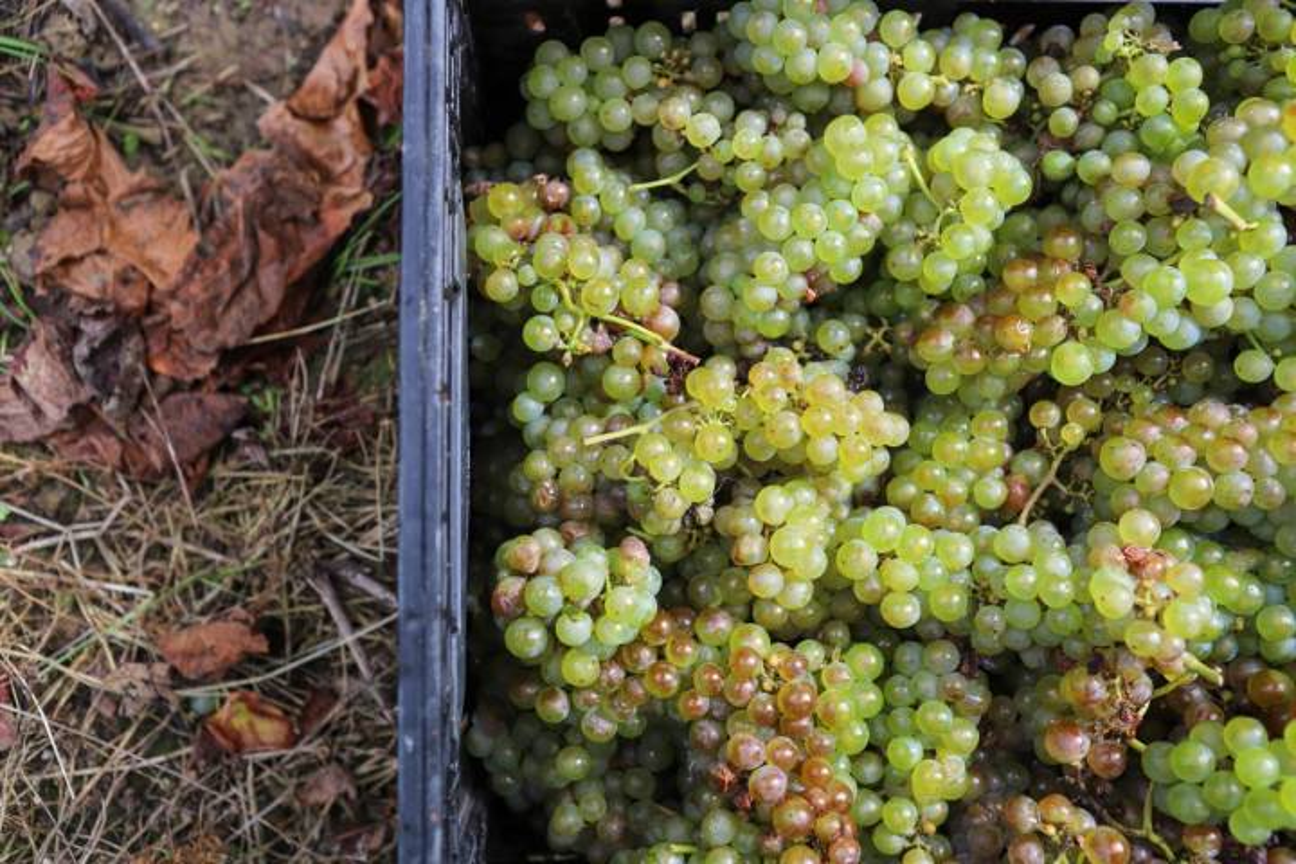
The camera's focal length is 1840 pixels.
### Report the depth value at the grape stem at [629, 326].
about 0.612 m

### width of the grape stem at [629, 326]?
about 0.003 m

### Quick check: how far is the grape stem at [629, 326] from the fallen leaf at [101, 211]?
about 0.261 m

